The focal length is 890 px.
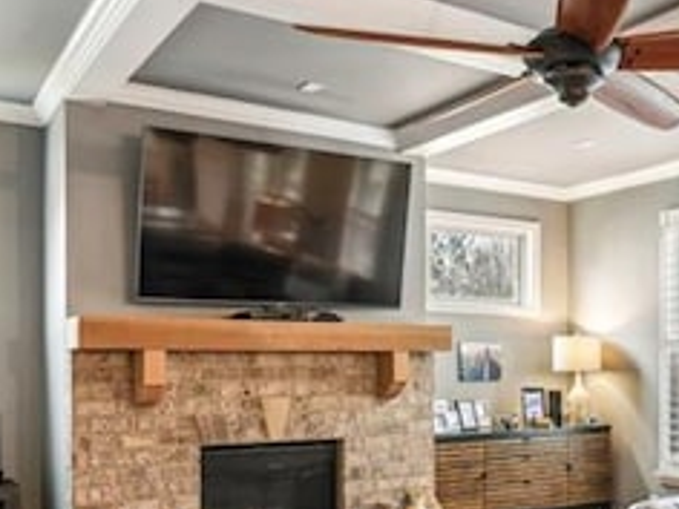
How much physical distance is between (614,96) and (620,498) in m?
4.08

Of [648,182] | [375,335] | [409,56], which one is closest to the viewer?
[409,56]

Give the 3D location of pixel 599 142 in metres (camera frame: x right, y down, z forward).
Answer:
(1.63, -0.71, 5.53)

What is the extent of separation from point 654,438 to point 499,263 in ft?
5.82

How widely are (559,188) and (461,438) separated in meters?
2.24

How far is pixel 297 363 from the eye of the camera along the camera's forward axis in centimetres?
507

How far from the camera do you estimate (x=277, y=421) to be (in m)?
4.94

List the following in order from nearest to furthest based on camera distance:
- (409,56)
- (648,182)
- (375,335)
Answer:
(409,56) < (375,335) < (648,182)

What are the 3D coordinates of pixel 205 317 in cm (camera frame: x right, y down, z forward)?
(-65, 34, 484)

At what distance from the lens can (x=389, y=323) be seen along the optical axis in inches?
205

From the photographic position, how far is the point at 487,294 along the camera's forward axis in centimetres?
667

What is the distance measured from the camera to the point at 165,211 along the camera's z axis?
15.9 ft

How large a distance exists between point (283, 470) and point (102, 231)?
60.9 inches

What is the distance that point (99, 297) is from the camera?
15.8 feet

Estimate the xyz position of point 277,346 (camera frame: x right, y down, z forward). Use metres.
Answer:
(-0.30, 0.49, 4.82)

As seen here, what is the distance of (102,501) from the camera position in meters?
4.57

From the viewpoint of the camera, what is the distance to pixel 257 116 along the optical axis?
5173 millimetres

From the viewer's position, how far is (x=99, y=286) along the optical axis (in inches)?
190

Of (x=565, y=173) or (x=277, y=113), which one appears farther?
(x=565, y=173)

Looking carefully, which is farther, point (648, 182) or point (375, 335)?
point (648, 182)

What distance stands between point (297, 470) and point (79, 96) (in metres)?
2.18

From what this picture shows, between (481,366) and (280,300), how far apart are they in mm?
2013

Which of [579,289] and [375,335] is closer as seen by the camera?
[375,335]
